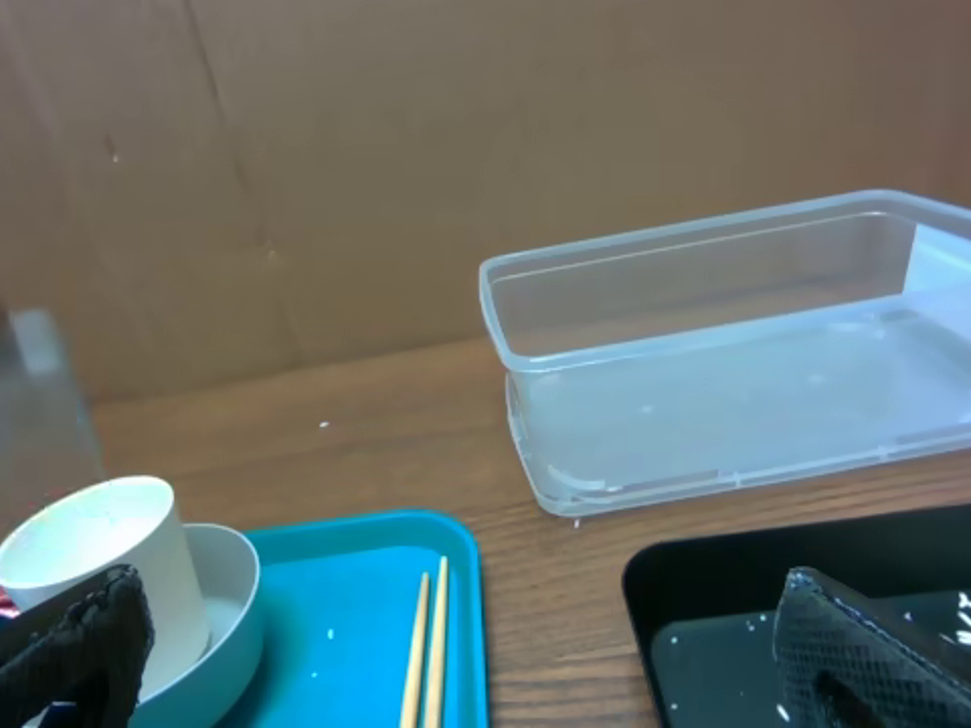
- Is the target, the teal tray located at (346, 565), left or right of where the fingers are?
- left
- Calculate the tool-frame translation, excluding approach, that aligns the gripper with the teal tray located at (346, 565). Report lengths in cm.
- left by 6.5 centimeters, then down by 18.9 centimeters
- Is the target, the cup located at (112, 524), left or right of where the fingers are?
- left
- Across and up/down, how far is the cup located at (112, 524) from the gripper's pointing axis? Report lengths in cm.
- left by 15.6 centimeters, then down by 11.7 centimeters
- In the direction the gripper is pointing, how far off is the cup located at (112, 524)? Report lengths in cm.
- 16.2 centimeters
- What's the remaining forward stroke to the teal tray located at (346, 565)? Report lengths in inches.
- 8.6 inches
